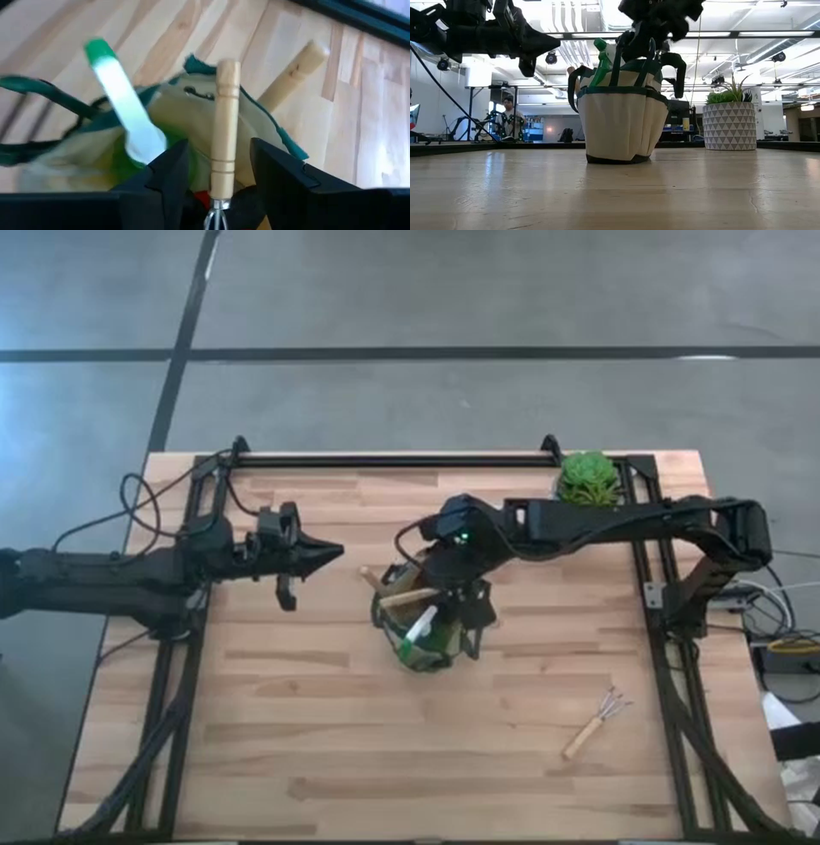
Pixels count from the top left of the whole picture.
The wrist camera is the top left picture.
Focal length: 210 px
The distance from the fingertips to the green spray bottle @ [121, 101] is 6 cm.
